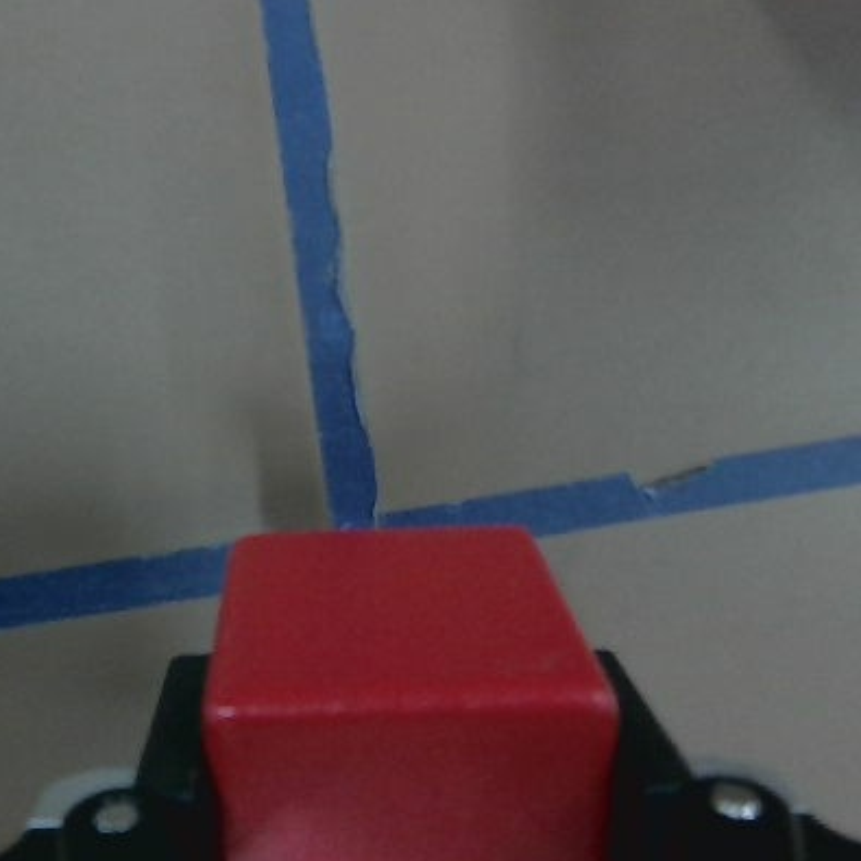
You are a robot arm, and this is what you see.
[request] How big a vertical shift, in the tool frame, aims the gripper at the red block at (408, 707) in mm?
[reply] up by 17
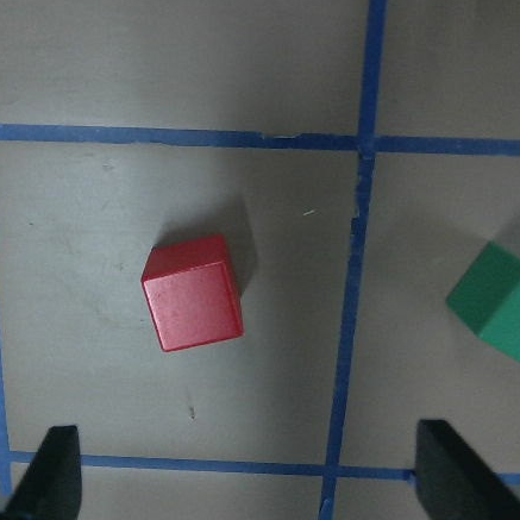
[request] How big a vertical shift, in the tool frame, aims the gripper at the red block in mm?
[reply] up by 19
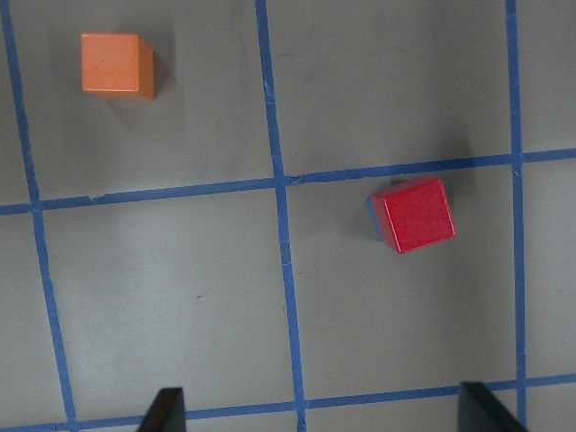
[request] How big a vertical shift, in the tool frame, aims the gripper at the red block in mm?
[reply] up by 53
